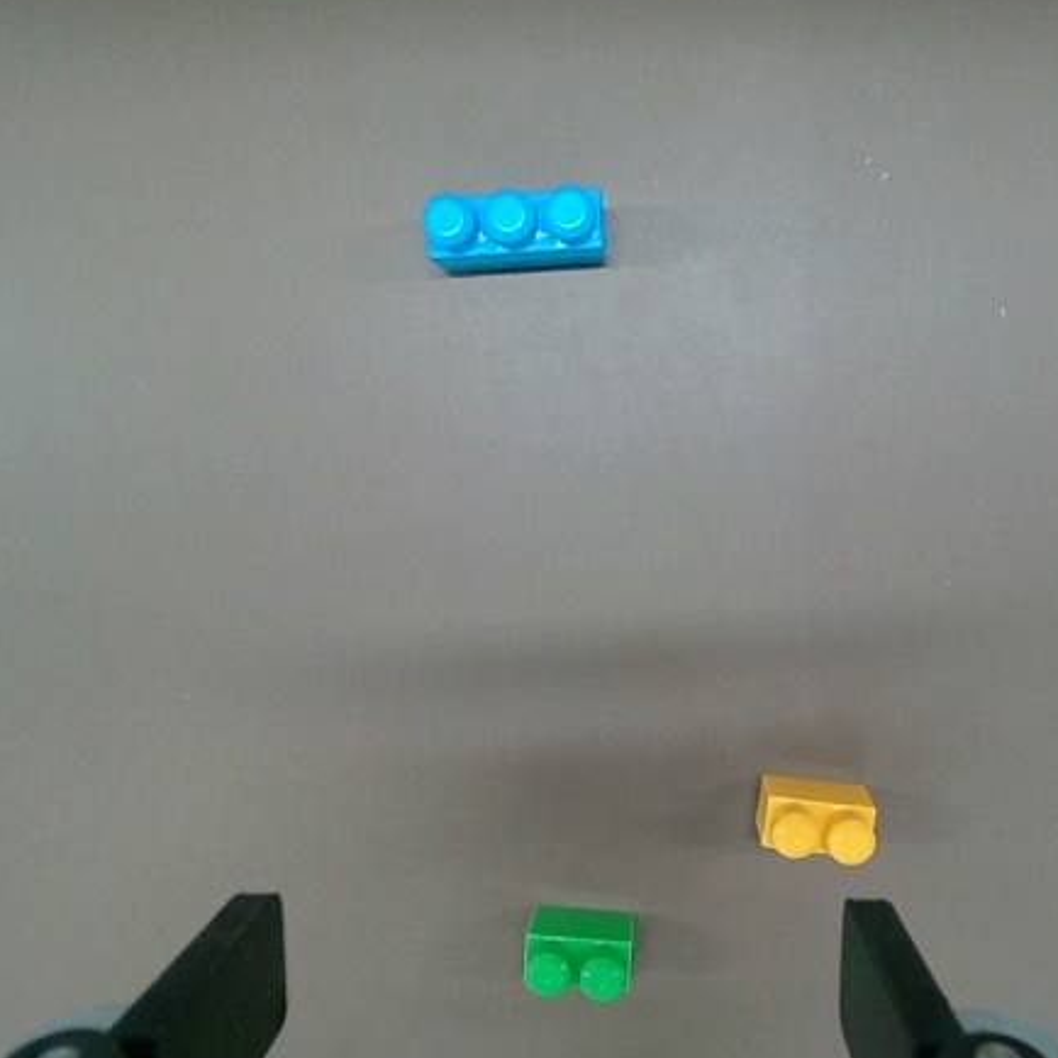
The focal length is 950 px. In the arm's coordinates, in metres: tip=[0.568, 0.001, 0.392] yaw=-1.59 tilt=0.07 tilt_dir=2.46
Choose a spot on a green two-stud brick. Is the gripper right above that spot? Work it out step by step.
Green two-stud brick: pixel (578, 947)
Where the gripper would land: (639, 571)
Error right in the image ≈ -0.038 m
Error up in the image ≈ -0.216 m
Image right, in the arm's axes = (cos(yaw), sin(yaw)) = (cos(-1.59), sin(-1.59)) = (-0.019, -1.000)
Image up, in the arm's axes = (-sin(yaw), cos(yaw)) = (1.000, -0.019)
Move = error right * image right + error up * image up = -0.038 * (-0.019, -1.000) + (-0.216) * (1.000, -0.019) = (-0.215, 0.042) m
Target = tip + move = (0.568, 0.001) + (-0.215, 0.042) = (0.353, 0.043) m
Distance to move = sqrt((-0.215)^2 + 0.042^2) = 0.219 m
Lined up (within 0.02 m)? 0.219 >= 0.02, so no
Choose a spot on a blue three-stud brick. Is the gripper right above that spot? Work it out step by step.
Blue three-stud brick: pixel (513, 227)
Where the gripper would land: (639, 571)
Error right in the image ≈ -0.059 m
Error up in the image ≈ 0.186 m
Image right, in the arm's axes = (cos(yaw), sin(yaw)) = (cos(-1.59), sin(-1.59)) = (-0.019, -1.000)
Image up, in the arm's axes = (-sin(yaw), cos(yaw)) = (1.000, -0.019)
Move = error right * image right + error up * image up = -0.059 * (-0.019, -1.000) + 0.186 * (1.000, -0.019) = (0.187, 0.055) m
Target = tip + move = (0.568, 0.001) + (0.187, 0.055) = (0.755, 0.056) m
Distance to move = sqrt(0.187^2 + 0.055^2) = 0.195 m
Lined up (within 0.02 m)? 0.195 >= 0.02, so no
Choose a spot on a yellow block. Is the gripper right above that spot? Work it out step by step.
Yellow block: pixel (805, 817)
Where the gripper would land: (639, 571)
Error right in the image ≈ 0.092 m
Error up in the image ≈ -0.132 m
Image right, in the arm's axes = (cos(yaw), sin(yaw)) = (cos(-1.59), sin(-1.59)) = (-0.019, -1.000)
Image up, in the arm's axes = (-sin(yaw), cos(yaw)) = (1.000, -0.019)
Move = error right * image right + error up * image up = 0.092 * (-0.019, -1.000) + (-0.132) * (1.000, -0.019) = (-0.134, -0.089) m
Target = tip + move = (0.568, 0.001) + (-0.134, -0.089) = (0.434, -0.088) m
Distance to move = sqrt((-0.134)^2 + (-0.089)^2) = 0.161 m
Lined up (within 0.02 m)? 0.161 >= 0.02, so no
